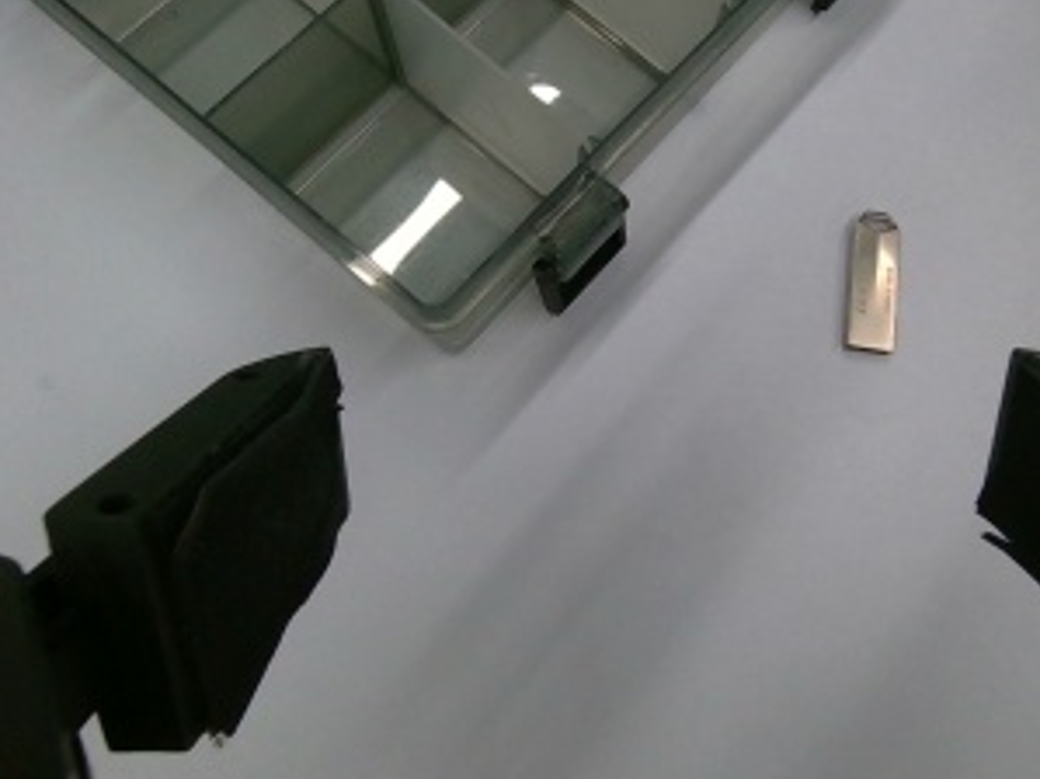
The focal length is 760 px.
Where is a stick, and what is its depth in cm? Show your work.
Position in the image: (871, 283)
Edges: (869, 349), (875, 213)
Span in pixels = √((875 - 869)² + (349 - 213)²) = 136 px
Real span ≈ 3.8 cm
Depth = focal length · real span / span in pixels = 760 · 3.8 / 136 = 21.2 cm
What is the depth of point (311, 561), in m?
0.085
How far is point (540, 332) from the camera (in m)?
0.190
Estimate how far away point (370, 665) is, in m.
0.169
